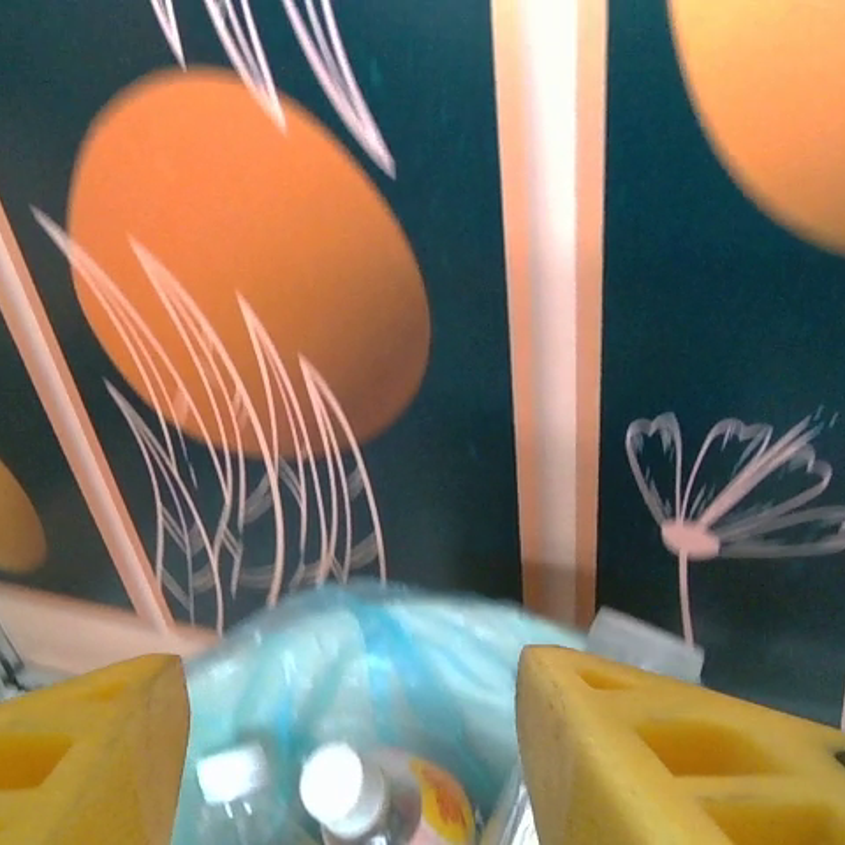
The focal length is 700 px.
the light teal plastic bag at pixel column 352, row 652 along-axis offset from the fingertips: 18.4 centimetres
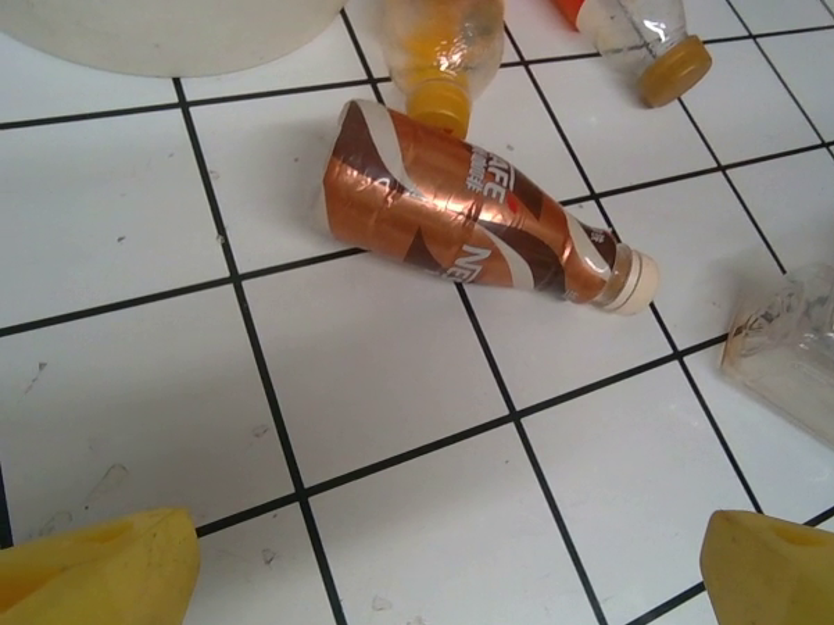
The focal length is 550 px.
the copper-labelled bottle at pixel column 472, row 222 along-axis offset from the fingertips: 15.4 centimetres
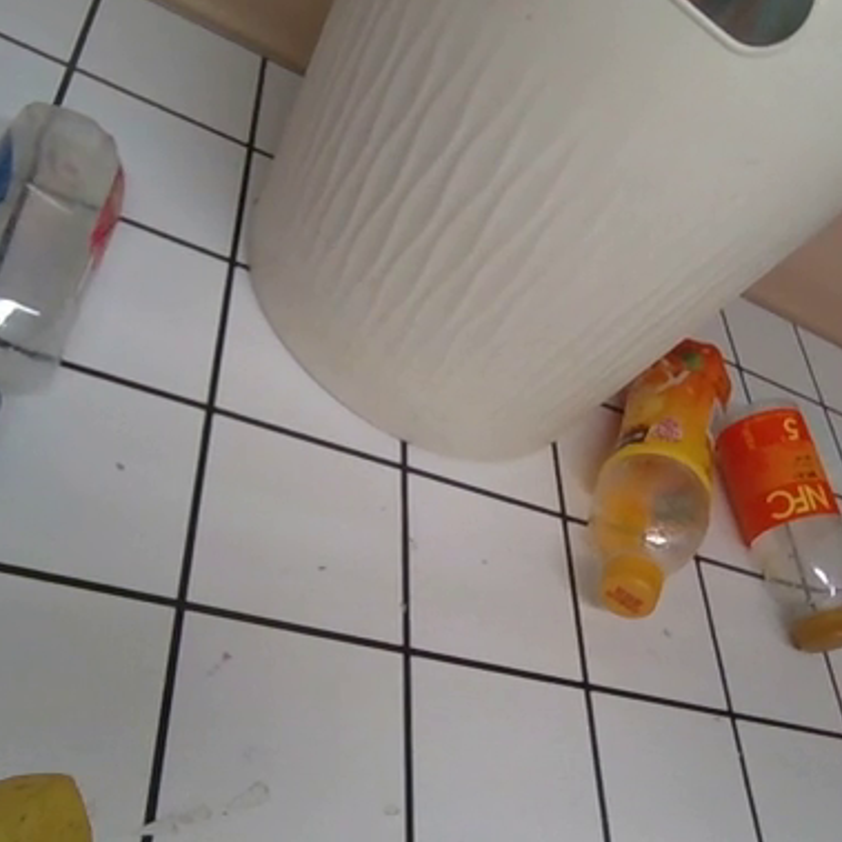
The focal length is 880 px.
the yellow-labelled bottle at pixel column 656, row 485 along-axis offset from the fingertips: 35.9 centimetres
